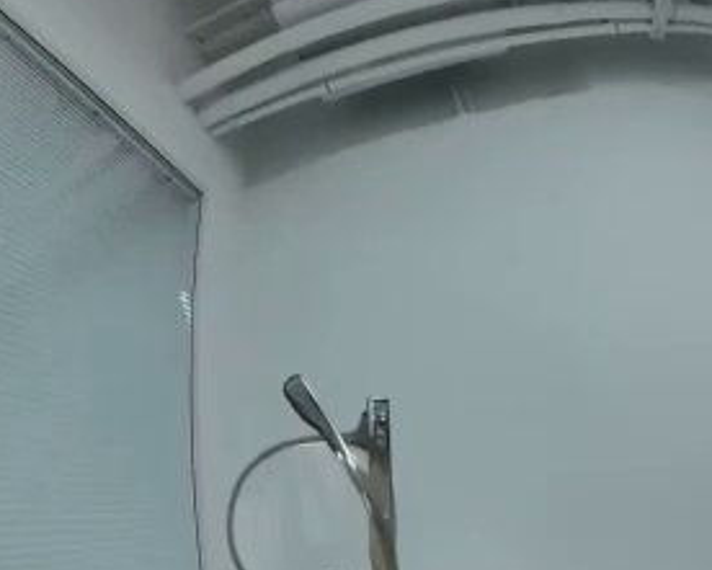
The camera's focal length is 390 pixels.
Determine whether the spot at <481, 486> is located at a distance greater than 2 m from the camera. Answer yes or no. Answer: No.
